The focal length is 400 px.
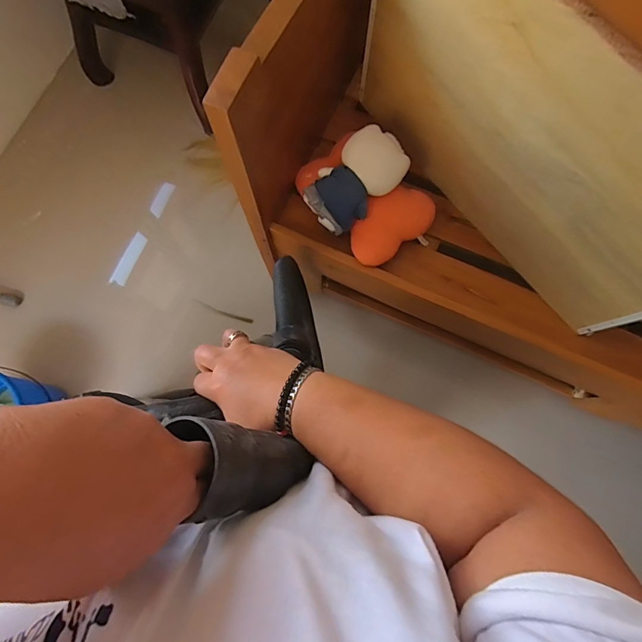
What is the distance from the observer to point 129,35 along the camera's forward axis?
4.072 feet

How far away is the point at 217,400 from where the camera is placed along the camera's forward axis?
1.090 feet

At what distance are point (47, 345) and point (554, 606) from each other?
1478 millimetres

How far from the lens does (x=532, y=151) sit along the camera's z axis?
2.067 feet

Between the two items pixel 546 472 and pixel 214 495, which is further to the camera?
pixel 546 472

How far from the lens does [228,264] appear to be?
272.0 centimetres

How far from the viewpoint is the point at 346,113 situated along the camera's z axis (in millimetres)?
936

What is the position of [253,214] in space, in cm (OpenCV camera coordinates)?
(-13.4, -21.1, 79.5)

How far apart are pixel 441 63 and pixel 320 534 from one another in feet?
2.371

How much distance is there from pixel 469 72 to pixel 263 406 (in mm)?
610

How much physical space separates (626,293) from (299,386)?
2.098 ft

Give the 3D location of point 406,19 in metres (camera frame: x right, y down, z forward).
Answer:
(0.141, -0.496, 0.659)

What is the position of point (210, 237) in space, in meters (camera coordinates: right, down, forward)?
(-0.721, -0.546, 2.618)

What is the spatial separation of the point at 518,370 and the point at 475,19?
0.839 metres

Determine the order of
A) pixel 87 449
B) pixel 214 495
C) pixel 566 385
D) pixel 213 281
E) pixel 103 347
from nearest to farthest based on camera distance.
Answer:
pixel 87 449, pixel 214 495, pixel 566 385, pixel 103 347, pixel 213 281

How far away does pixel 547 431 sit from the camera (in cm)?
110.0

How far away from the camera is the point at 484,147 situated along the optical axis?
694 millimetres

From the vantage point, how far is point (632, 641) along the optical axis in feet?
0.504

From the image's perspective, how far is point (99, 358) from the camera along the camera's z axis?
1.405 meters

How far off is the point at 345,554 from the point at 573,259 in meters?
0.722

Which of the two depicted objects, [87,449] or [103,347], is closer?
[87,449]

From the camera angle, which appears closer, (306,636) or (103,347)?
(306,636)

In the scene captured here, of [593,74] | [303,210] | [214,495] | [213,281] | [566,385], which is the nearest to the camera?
[214,495]
